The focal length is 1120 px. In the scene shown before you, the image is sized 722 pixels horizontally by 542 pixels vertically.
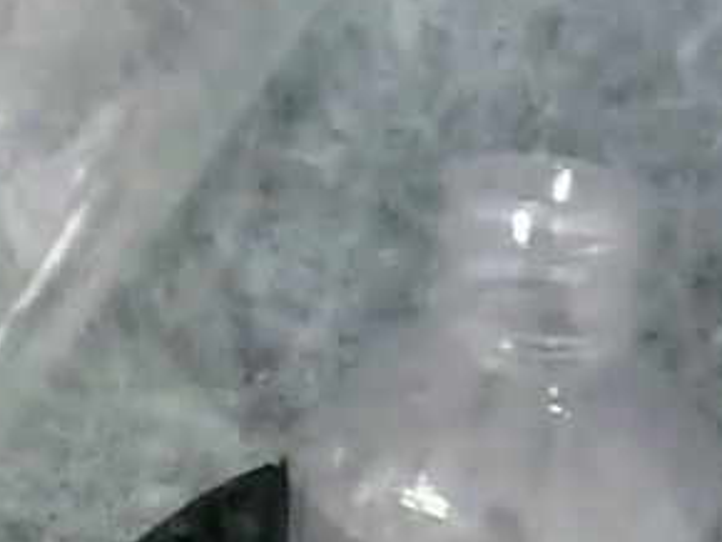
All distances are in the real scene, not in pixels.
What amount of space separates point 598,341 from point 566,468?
15 millimetres

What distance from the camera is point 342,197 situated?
12.9cm

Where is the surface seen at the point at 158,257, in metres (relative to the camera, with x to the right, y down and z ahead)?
(-0.023, -0.002, 0.131)

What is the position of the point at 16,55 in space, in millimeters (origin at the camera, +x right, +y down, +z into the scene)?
(-37, -23, 124)

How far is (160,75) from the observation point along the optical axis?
0.408 feet

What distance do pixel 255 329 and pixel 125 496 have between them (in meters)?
0.028

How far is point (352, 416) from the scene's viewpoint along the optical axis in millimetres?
130

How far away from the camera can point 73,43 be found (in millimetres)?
123

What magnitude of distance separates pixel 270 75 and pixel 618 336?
0.161 ft

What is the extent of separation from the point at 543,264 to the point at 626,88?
21mm

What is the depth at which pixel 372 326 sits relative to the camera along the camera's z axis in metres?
0.132

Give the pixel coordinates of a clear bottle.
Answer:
[511,456]

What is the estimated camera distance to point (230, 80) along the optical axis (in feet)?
0.408

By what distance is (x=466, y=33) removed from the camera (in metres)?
0.122

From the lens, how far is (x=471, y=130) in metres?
0.126
